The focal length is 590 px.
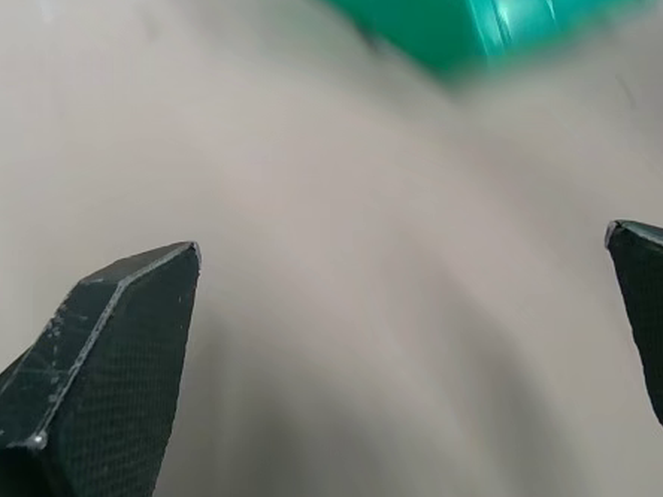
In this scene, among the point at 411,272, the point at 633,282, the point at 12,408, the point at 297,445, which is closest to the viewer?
the point at 12,408

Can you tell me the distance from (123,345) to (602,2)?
254 mm

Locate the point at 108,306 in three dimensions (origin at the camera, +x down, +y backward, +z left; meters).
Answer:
(0.007, -0.071, 0.026)

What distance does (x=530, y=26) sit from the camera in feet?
0.740

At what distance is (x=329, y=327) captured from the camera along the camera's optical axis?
0.154 m

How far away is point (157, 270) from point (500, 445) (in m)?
0.089

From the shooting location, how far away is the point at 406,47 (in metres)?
0.248

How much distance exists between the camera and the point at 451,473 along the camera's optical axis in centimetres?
12.9

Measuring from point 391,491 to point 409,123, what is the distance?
0.465 feet

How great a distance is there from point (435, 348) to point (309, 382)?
1.32 inches

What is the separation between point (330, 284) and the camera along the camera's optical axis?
0.540ft

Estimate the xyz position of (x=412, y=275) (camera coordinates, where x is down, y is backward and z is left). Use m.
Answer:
(0.008, -0.168, -0.023)

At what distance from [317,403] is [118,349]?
7.4 centimetres

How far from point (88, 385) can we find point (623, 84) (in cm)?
26.2

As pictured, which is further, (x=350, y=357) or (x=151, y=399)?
(x=350, y=357)

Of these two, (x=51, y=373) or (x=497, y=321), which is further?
(x=497, y=321)

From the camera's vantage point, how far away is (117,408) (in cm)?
7.0

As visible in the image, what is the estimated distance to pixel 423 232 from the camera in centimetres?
18.1

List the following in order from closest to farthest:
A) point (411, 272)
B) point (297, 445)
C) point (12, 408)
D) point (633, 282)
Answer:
point (12, 408)
point (633, 282)
point (297, 445)
point (411, 272)

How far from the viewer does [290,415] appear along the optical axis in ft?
0.440

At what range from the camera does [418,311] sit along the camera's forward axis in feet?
0.523

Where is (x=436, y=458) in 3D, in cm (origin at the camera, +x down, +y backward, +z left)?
(4.6, -13.1, -2.3)
